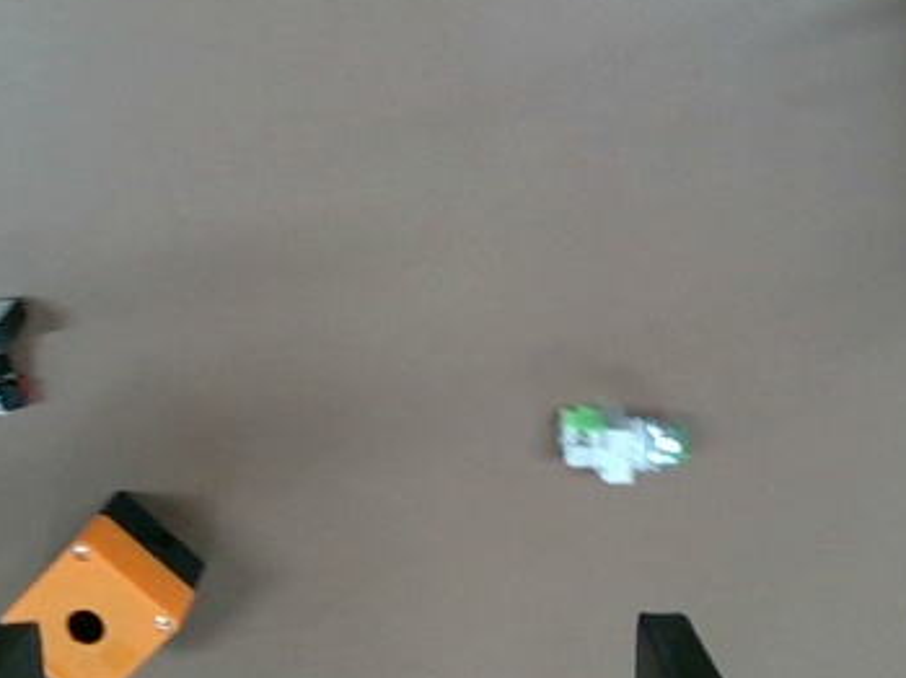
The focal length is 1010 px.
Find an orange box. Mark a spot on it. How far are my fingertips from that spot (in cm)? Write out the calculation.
Where the fingertips would meet: pixel (346, 641), depth ≈ 16.4 cm
Orange box: pixel (110, 601), depth ≈ 53.5 cm
Ahead = object depth - fingertip depth = 53.5 - 16.4 = 37.1 cm
Right of the fingertips ≈ -15.0 cm
Down from the fingertips ≈ 12.0 cm
Total distance = sqrt(ahead^2 + right^2 + down^2) = sqrt(37.1^2 + (-15.0)^2 + 12.0^2) = 41.8 cm
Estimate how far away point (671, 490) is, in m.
0.573
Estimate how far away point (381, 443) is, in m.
0.574
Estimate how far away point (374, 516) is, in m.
0.585
